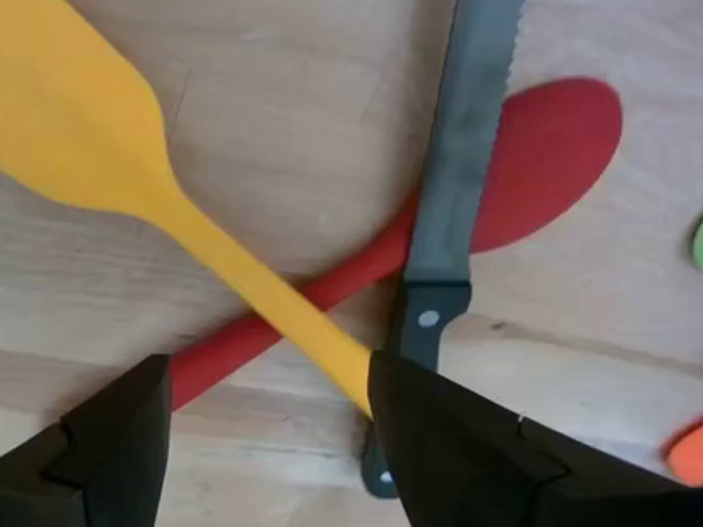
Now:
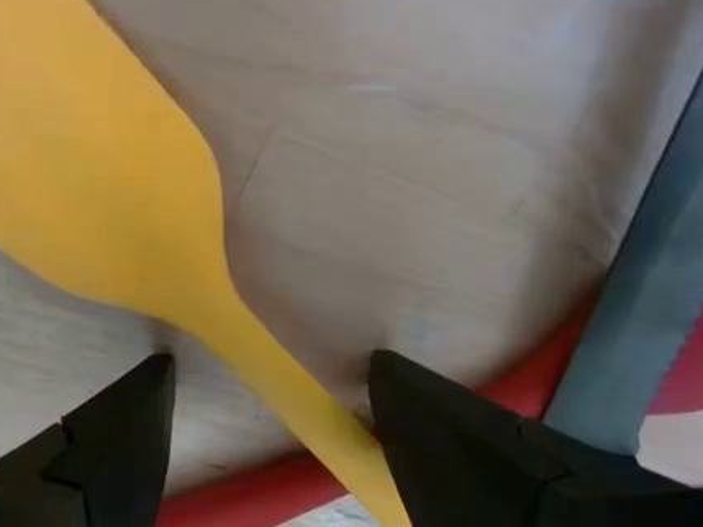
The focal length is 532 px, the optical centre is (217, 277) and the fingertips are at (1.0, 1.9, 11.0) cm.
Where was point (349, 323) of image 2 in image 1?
[266, 209]
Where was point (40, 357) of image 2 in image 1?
[40, 261]
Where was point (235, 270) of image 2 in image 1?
[178, 176]
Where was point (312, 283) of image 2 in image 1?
[235, 182]
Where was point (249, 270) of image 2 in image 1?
[188, 176]
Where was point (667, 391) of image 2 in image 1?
[480, 231]
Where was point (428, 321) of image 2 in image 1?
[320, 202]
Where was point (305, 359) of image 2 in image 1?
[239, 238]
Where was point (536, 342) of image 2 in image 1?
[394, 211]
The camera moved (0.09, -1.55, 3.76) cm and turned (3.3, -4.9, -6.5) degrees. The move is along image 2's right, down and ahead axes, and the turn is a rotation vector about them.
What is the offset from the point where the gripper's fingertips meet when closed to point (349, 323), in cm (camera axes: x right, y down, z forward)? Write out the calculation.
Same point in image 1: (266, 209)
Lens distortion: small
Without the rotation = (266, 209) rotated by (-3.3, 4.9, 6.5) degrees = (318, 248)
Shift in y = 248 - 323 = -75 px
Pixels from centre = 248 - 277 = -29 px
Depth = (focal length * move down - pixels from centre * move ahead) / shift = (532 * (-1.55) - (-29) * 3.76) / (-75) = (-824.6 - (-109.04)) / (-75) = -715.56 / (-75) = 9.5 cm
Right of the camera = (x - centre x) * depth / focal length = (349 - 217) * 9.5 / 532 = 2.4 cm
Down from the camera = (y - centre y) * depth / focal length = (323 - 277) * 9.5 / 532 = 0.8 cm
From the fingertips = (right, down, depth) - fingertips = (2.4, 0.8, 9.5) - (1.0, 1.9, 11.0) = (1.4, -1.1, -1.5) cm
Would closing now pinch that exact spot? maybe
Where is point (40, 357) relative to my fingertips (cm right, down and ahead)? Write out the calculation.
Same point in image 1: (40, 261)
Lens distortion: small
Without the rotation = (40, 261) rotated by (-3.3, 4.9, 6.5) degrees = (90, 275)
Shift in y = 275 - 357 = -82 px
Pixels from centre = 275 - 277 = -2 px
Depth = (focal length * move down - pixels from centre * move ahead) / shift = (532 * (-1.55) - (-2) * 3.76) / (-82) = (-824.6 - (-7.52)) / (-82) = -817.08 / (-82) = 10.0 cm
Right of the camera = (x - centre x) * depth / focal length = (40 - 217) * 10.0 / 532 = -3.3 cm
Down from the camera = (y - centre y) * depth / focal length = (357 - 277) * 10.0 / 532 = 1.5 cm
From the fingertips = (right, down, depth) - fingertips = (-3.3, 1.5, 10.0) - (1.0, 1.9, 11.0) = (-4.3, -0.4, -1.0) cm
Would closing now pinch that exact spot? maybe
